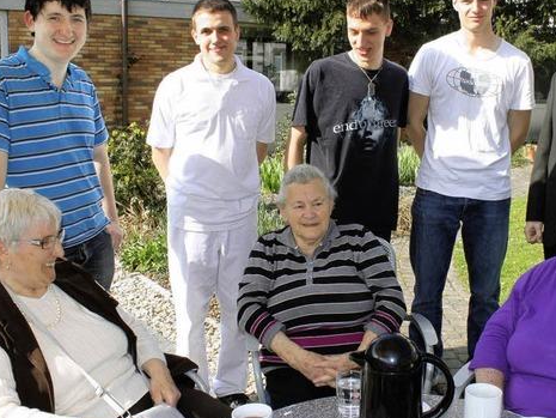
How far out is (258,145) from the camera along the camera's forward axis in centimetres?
385

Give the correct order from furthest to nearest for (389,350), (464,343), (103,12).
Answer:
(103,12)
(464,343)
(389,350)

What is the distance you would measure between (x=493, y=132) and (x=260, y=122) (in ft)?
3.90

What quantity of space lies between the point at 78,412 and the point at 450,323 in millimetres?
3327

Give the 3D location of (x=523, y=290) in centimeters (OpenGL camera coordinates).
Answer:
(88, -29, -243)

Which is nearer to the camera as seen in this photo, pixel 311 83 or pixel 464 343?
pixel 311 83

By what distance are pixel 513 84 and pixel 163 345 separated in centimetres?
273

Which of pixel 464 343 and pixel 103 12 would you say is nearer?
pixel 464 343

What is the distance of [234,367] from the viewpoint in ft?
12.0

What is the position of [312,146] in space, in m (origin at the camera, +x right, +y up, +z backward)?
(0.18, 0.33, -3.62)

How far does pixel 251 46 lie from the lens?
52.3 feet

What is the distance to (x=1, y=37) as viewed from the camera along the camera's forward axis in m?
12.5

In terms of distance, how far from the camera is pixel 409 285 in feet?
19.7

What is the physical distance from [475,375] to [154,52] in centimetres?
1238

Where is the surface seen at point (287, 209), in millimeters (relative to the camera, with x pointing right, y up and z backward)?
(41, 0, -2897)

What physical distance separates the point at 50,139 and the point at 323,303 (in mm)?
1298

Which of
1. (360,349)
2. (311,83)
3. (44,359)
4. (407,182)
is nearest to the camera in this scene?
(44,359)

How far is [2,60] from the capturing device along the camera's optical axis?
2.78m

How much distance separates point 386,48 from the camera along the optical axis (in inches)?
631

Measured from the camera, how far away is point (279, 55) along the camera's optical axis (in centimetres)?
1621

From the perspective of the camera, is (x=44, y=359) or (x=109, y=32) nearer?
(x=44, y=359)

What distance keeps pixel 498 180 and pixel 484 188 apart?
0.28 ft

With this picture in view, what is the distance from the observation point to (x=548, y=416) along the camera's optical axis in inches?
87.7
